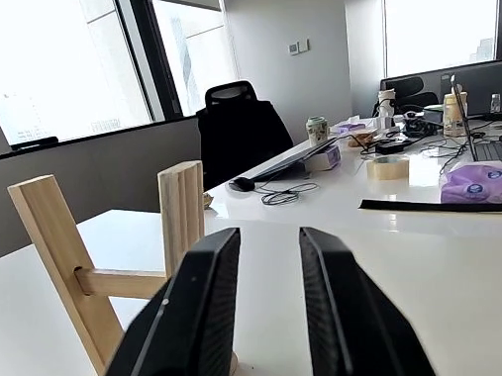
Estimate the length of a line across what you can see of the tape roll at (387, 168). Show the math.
Actual size ≈ 10.0 cm
Edge pixels: (366, 168), (408, 168)
Apparent size = 408 - 366 = 42 px
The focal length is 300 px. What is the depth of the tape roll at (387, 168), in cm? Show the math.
Depth = focal length × actual size / apparent size = 300 × 10.0 / 42 = 71.4 cm
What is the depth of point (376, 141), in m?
1.105
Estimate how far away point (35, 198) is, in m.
0.238
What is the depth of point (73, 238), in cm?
26.2
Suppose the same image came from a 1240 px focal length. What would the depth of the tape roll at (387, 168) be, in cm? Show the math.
Depth = focal length × actual size / apparent size = 1240 × 10.0 / 42 = 295.2 cm
